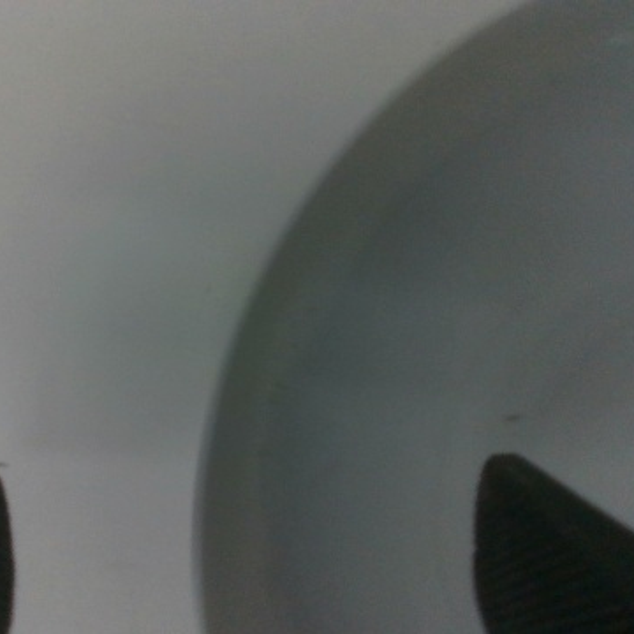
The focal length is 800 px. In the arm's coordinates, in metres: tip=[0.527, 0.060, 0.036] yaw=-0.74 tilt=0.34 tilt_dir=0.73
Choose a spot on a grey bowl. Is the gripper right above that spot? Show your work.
Grey bowl: at (499, 265)
Where the gripper would land: (240, 472)
Offset right in the picture ≈ 0.048 m
Offset up in the picture ≈ 0.035 m
Picture right, in the arm's axes = (cos(yaw), sin(yaw)) = (cos(-0.74), sin(-0.74)) = (0.738, -0.674)
Picture up, in the arm's axes = (-sin(yaw), cos(yaw)) = (0.674, 0.738)
Move = offset right · picture right + offset up · picture up = 0.048 · (0.738, -0.674) + 0.035 · (0.674, 0.738) = (0.059, -0.007) m
Goal = tip + move = (0.527, 0.060) + (0.059, -0.007) = (0.586, 0.053) m
Distance to move = √(0.059² + (-0.007)²) = 0.059 m
Lined up (within 0.02 m)? 0.059 ≥ 0.02, so no
